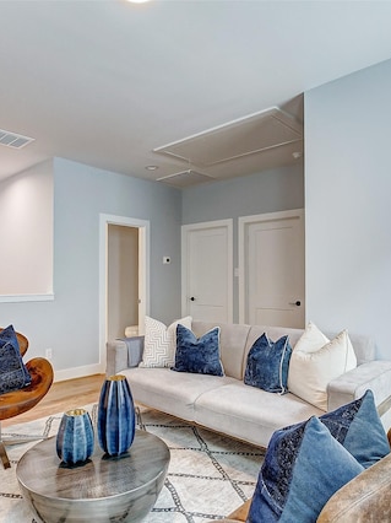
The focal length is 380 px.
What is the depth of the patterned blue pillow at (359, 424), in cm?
111.9
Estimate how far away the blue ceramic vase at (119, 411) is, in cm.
181.4
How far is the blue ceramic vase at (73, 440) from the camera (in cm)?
173.4
